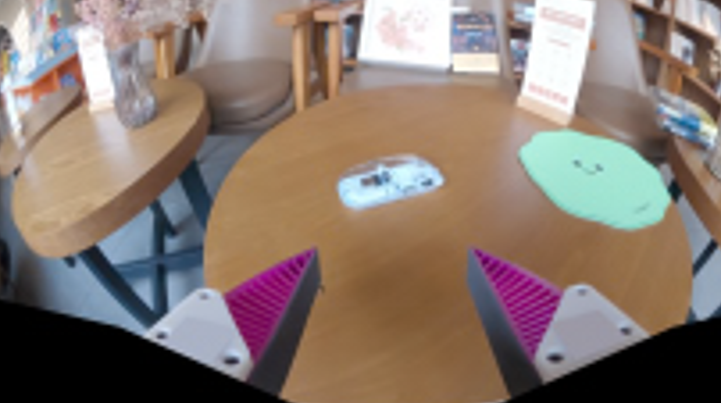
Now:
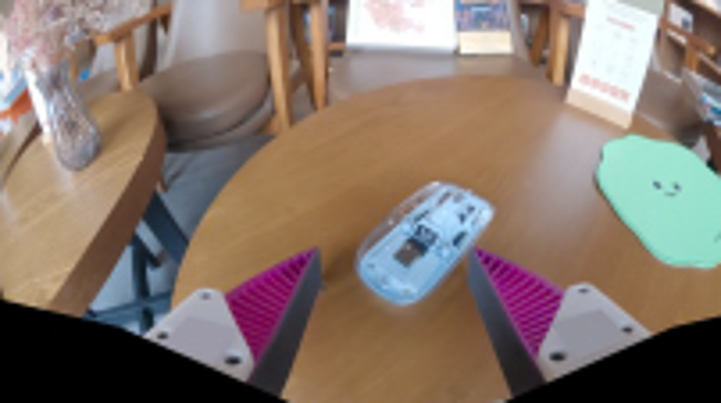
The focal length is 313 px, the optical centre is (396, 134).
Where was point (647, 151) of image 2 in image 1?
[578, 141]
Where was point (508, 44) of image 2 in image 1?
[495, 65]
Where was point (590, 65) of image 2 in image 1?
[536, 76]
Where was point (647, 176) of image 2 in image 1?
[568, 157]
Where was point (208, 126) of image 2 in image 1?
[239, 114]
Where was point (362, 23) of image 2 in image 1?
[372, 41]
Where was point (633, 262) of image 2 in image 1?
[534, 205]
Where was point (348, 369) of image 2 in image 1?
[321, 229]
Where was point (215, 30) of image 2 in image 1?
[247, 38]
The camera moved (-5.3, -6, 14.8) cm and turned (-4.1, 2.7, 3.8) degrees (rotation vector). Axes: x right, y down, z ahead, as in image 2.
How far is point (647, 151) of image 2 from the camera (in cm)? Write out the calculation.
Same point in image 1: (578, 141)
Lens distortion: too large to triangulate
Depth ≈ 29.8 cm
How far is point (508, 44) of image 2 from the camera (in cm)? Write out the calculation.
Same point in image 1: (495, 65)
Lens distortion: too large to triangulate
Depth ≈ 80.7 cm
